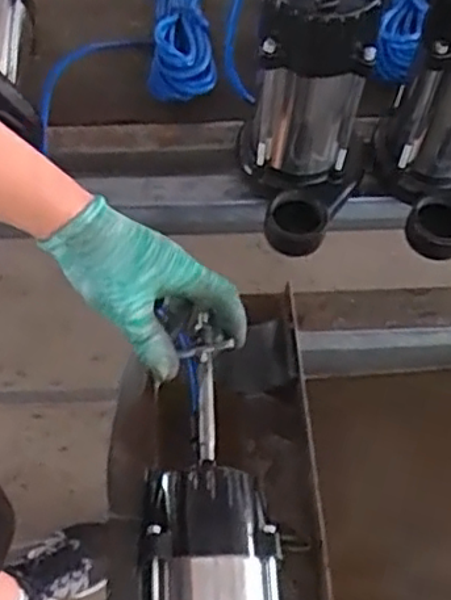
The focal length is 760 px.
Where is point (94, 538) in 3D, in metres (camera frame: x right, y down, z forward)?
(-0.226, 0.407, 1.330)

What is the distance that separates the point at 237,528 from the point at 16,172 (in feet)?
0.906

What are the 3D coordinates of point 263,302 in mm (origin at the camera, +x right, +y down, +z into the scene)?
(33, 2, 679)

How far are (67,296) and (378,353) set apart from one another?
3.211 ft

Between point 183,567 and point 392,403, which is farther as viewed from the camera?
point 392,403

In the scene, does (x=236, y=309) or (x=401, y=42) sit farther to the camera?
(x=401, y=42)

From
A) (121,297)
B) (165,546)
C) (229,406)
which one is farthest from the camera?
(229,406)

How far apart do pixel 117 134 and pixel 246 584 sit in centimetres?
47.1

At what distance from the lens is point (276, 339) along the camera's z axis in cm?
66.2

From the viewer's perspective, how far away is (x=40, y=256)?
160.8cm

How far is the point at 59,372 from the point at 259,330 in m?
0.992

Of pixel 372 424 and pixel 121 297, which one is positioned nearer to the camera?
pixel 121 297

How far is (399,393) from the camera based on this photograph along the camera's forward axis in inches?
30.05

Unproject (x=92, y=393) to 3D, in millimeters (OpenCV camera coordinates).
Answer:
(-236, 165, 1358)

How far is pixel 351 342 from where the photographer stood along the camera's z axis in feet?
2.326

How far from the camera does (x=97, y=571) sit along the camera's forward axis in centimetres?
127.8

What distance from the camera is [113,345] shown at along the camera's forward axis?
1570 millimetres

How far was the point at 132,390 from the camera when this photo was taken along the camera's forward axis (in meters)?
0.648

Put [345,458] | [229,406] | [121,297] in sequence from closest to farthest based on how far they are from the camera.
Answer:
[121,297] → [229,406] → [345,458]

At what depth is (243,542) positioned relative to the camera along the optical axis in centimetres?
50.7

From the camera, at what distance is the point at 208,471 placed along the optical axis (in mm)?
532

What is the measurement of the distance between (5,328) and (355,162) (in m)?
1.024

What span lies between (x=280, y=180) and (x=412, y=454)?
291 millimetres
